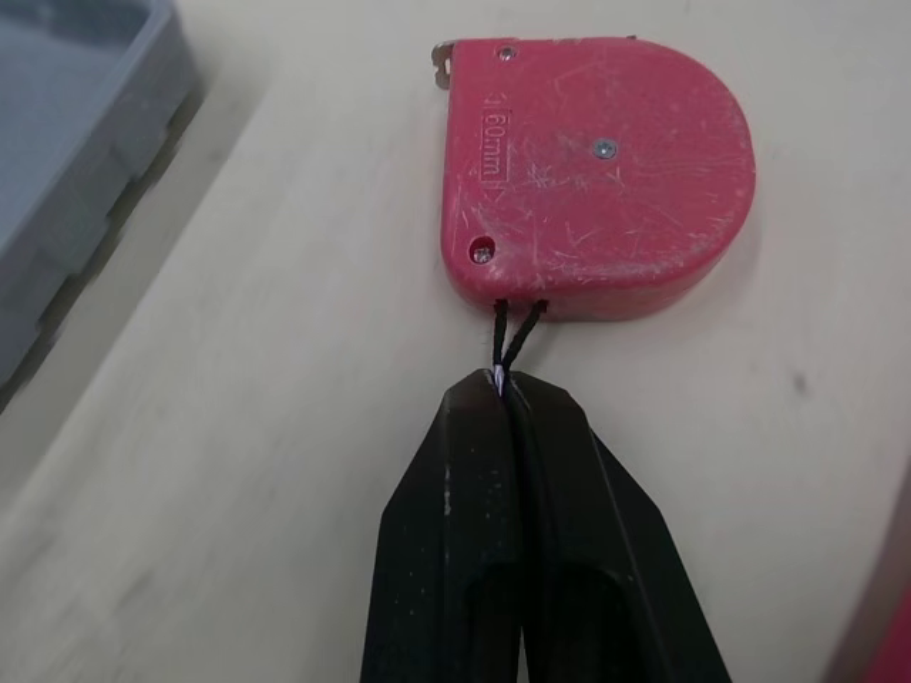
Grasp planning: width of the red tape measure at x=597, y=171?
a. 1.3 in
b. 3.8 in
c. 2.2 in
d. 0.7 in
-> c
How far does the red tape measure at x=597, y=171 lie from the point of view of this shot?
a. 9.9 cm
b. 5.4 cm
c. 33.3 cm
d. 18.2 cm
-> a
